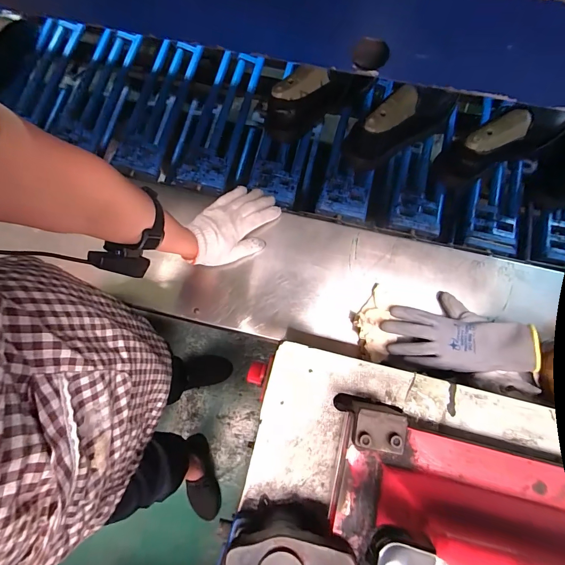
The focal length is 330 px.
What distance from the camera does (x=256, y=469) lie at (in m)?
0.372

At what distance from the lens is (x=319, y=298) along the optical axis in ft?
1.875

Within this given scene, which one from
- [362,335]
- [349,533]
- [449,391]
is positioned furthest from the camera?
[362,335]

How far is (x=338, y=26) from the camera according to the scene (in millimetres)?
238

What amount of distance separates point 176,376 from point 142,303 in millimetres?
413

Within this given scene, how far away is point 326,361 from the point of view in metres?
0.399

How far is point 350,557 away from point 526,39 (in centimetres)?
41.7

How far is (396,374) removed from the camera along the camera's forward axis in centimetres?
39.2

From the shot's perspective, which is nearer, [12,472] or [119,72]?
[12,472]

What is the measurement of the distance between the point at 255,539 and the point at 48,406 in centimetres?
22.0

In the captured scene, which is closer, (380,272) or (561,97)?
(561,97)

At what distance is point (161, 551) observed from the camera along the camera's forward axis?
1084mm

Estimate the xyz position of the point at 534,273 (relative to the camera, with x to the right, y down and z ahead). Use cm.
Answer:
(43.2, -1.6, 57.3)

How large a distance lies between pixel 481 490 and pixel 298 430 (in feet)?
0.603

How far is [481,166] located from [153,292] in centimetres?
65.6

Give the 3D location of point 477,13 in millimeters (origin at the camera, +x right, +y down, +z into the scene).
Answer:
(123, -169, 210)

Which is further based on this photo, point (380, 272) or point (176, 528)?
point (176, 528)

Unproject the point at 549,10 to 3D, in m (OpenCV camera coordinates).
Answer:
(0.159, -0.162, 0.199)

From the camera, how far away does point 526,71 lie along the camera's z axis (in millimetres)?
237

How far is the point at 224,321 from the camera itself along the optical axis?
1.860ft

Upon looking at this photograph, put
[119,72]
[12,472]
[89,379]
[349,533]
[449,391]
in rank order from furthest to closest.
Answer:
[119,72] → [449,391] → [89,379] → [349,533] → [12,472]

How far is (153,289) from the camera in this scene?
589 millimetres

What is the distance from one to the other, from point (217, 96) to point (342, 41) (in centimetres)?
79.9
